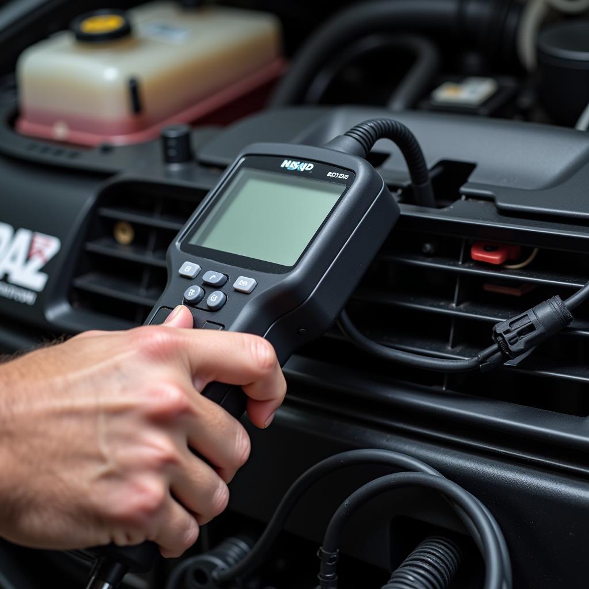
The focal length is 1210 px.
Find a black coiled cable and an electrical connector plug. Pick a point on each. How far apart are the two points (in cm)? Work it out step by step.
Black coiled cable: at (406, 149), depth ~ 83.1 cm
Electrical connector plug: at (531, 327), depth ~ 76.2 cm
Difference across the image ~ 14.0 cm
Depth difference = 83.1 - 76.2 = 6.9 cm
Total distance = sqrt(difference across the image**2 + depth difference**2) = sqrt(14.0**2 + 6.9**2) = 15.6 cm
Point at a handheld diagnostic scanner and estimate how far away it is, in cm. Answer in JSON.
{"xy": [278, 247], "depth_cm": 80.3}
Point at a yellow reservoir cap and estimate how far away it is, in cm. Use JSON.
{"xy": [101, 25], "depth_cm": 115.0}
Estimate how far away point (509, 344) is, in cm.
76.3
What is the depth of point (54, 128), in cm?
113.7
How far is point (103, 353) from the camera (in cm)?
72.2
